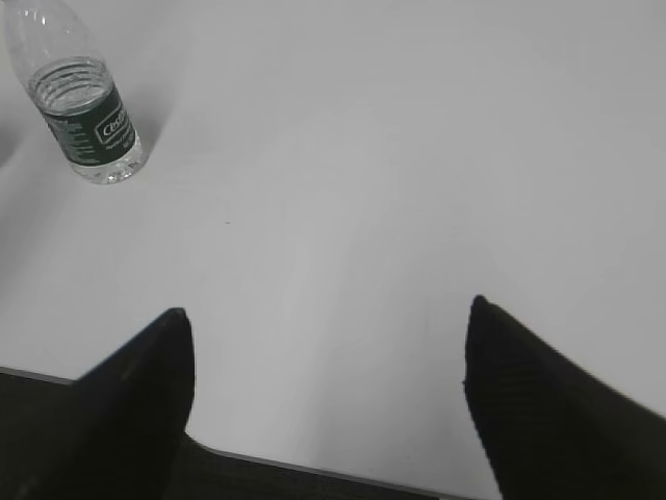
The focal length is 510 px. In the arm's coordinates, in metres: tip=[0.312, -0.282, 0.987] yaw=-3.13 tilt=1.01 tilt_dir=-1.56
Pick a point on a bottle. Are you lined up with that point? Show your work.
Bottle: pixel (60, 70)
Where the gripper would land if lowered vertically: (320, 476)
Error right in the picture ≈ -0.177 m
Error up in the picture ≈ 0.240 m
Picture right, in the arm's axes = (cos(yaw), sin(yaw)) = (cos(-3.13), sin(-3.13)) = (-1.000, -0.012)
Picture up, in the arm's axes = (-sin(yaw), cos(yaw)) = (0.012, -1.000)
Move = error right × picture right + error up × picture up = -0.177 × (-1.000, -0.012) + 0.240 × (0.012, -1.000) = (0.180, -0.238) m
Target = tip + move = (0.312, -0.282) + (0.180, -0.238) = (0.492, -0.520) m
Distance to move = √(0.180² + (-0.238)²) = 0.298 m
Lined up (within 0.02 m)? 0.298 ≥ 0.02, so no
